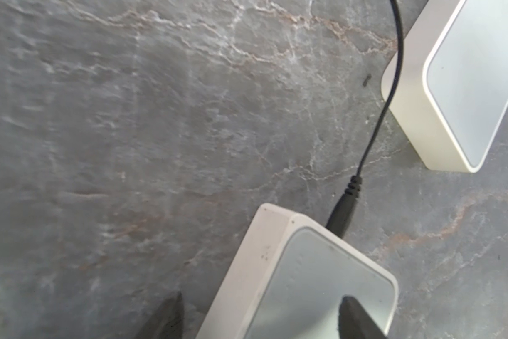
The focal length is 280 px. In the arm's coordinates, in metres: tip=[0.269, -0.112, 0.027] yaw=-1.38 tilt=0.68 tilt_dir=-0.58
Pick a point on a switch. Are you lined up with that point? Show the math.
Switch: pixel (304, 277)
Spot straight below the gripper: (251, 318)
Offset right in the image ≈ 0.015 m
Offset up in the image ≈ 0.013 m
Image right, in the arm's axes = (cos(yaw), sin(yaw)) = (cos(-1.38), sin(-1.38)) = (0.190, -0.982)
Image up, in the arm's axes = (-sin(yaw), cos(yaw)) = (0.982, 0.190)
Move = offset right * image right + offset up * image up = 0.015 * (0.190, -0.982) + 0.013 * (0.982, 0.190) = (0.016, -0.012) m
New position = tip + move = (0.269, -0.112) + (0.016, -0.012) = (0.285, -0.124) m
Length of the move = sqrt(0.016^2 + (-0.012)^2) = 0.02000 m
Lined up (within 0.02 m)? 0.02000 >= 0.02, so no
